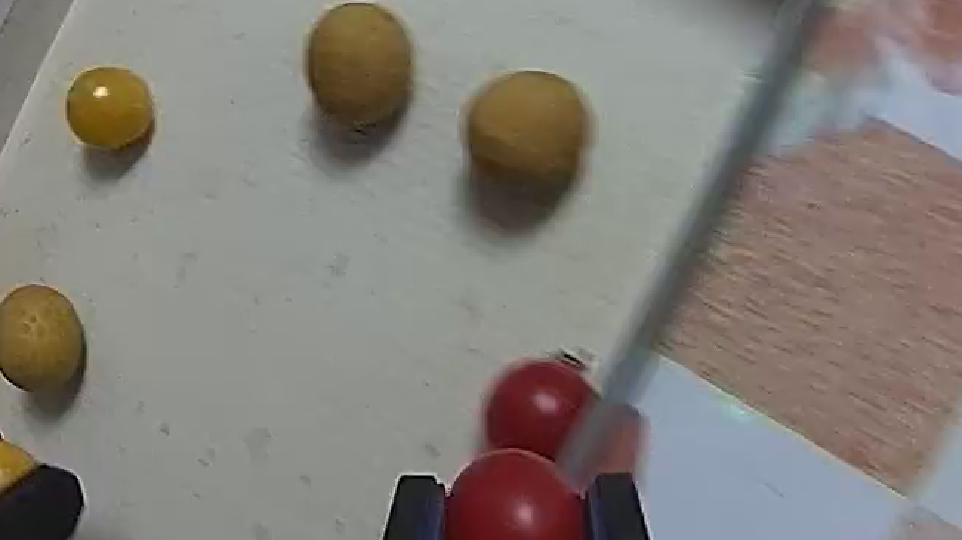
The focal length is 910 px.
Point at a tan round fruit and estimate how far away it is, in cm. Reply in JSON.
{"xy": [363, 58], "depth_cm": 18.8}
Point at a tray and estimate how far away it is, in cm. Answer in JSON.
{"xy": [305, 305], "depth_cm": 20.9}
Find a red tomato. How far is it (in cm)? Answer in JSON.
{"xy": [511, 520], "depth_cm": 11.4}
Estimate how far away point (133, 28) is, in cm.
24.0
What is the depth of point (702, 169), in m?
0.186
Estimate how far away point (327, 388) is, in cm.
20.5
